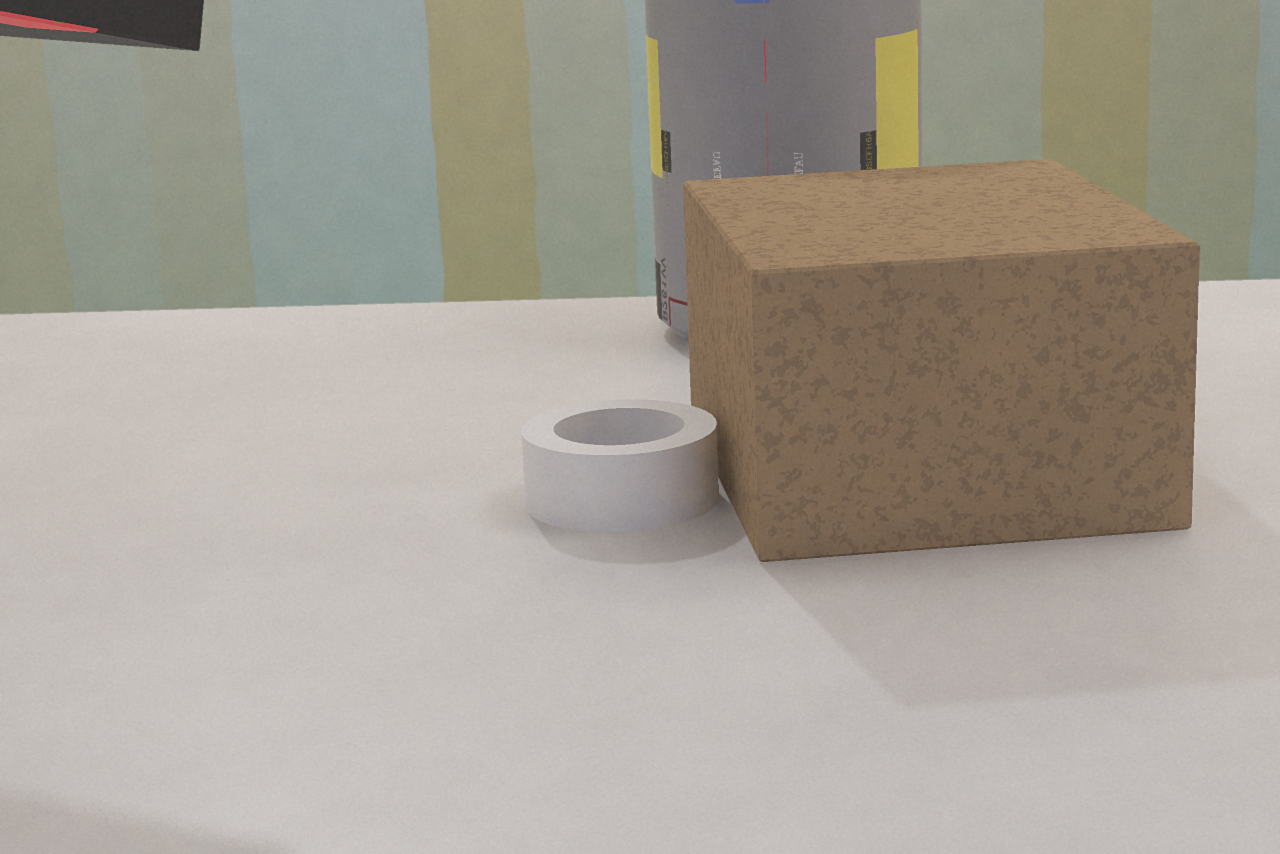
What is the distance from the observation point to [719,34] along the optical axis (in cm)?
65.9

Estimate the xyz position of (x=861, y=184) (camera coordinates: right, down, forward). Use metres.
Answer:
(0.057, -0.062, 0.584)

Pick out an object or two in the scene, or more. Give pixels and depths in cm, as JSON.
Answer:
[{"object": "box", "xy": [941, 357], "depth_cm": 50.2}]

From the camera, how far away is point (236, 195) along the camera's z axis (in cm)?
386.6

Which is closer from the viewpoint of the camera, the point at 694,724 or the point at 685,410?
the point at 694,724

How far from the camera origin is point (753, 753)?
1.359ft

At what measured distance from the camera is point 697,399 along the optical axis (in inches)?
23.71

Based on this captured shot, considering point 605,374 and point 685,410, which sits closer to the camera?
point 685,410

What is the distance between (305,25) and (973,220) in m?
3.347

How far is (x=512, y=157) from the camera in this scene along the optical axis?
148.62 inches

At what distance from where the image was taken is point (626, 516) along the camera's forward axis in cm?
53.5

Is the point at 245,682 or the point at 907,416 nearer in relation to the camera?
the point at 245,682

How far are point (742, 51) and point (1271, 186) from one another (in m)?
3.115

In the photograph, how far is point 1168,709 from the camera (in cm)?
42.5

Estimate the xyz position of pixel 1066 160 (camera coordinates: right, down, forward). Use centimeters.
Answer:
(68.2, -42.6, 364.1)

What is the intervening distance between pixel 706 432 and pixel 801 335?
2.19 inches

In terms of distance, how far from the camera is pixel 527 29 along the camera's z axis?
3.710m
